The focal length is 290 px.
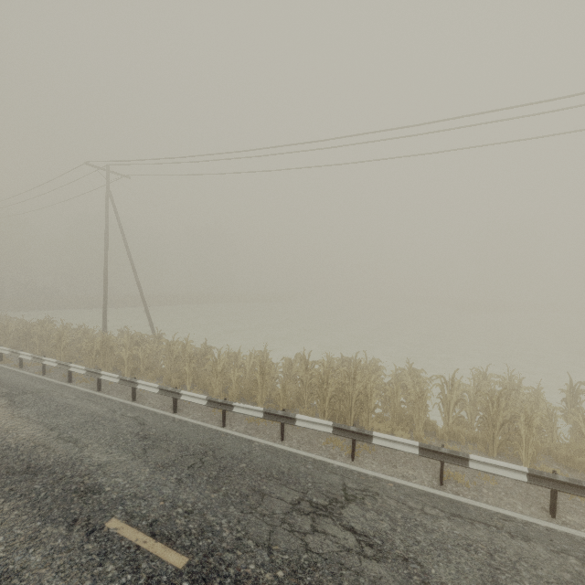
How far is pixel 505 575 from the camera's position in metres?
4.41

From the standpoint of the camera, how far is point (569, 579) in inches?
173

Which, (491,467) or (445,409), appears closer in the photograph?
(491,467)

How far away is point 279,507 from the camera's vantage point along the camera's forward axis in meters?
5.59

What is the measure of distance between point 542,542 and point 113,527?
7382 millimetres

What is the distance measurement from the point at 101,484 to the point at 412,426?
8.49 meters

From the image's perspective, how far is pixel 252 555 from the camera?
459 cm

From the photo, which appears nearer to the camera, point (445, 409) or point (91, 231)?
point (445, 409)

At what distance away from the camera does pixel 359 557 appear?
15.1ft

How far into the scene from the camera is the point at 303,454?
7.46 m

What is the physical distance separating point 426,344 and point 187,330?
22.2 m

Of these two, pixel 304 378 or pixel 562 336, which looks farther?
pixel 562 336

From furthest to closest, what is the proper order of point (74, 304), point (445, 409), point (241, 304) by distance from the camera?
point (241, 304) > point (74, 304) > point (445, 409)

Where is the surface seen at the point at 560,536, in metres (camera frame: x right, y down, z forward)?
(4.78, 4.34, 5.21)

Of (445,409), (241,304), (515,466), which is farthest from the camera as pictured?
(241,304)

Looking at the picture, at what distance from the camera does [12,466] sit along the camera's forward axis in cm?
654
